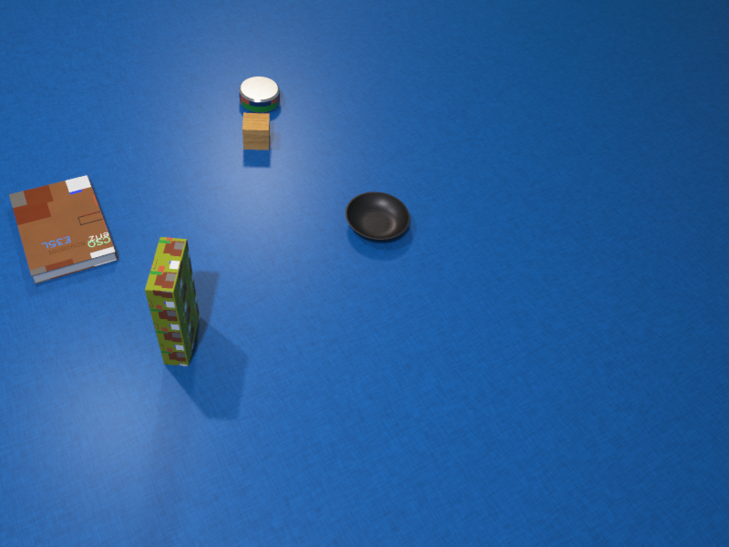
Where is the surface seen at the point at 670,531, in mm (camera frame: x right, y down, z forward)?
(435, 366, 963)

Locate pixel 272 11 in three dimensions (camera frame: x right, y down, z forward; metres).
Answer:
(-0.228, -0.646, 1.670)

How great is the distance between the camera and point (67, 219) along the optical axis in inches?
46.21

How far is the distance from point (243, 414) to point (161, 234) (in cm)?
38.4

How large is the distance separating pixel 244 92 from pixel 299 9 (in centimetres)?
40.2

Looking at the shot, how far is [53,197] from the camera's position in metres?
1.201

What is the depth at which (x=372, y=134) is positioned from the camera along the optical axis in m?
1.424

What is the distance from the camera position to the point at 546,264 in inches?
49.18

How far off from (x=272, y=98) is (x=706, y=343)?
954 mm

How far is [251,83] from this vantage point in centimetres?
143.3

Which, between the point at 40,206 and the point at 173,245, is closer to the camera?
the point at 173,245

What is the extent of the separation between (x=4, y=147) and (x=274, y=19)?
0.699m

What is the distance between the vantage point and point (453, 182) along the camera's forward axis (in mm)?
1359

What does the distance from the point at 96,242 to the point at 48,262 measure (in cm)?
8.1

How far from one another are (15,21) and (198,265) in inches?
33.17

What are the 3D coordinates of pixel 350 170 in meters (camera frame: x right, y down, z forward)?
(-0.028, -0.207, 1.352)

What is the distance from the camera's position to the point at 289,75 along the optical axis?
1520 mm

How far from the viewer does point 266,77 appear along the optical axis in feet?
4.756

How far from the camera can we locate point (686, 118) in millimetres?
1568

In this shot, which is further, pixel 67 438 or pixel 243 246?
pixel 243 246
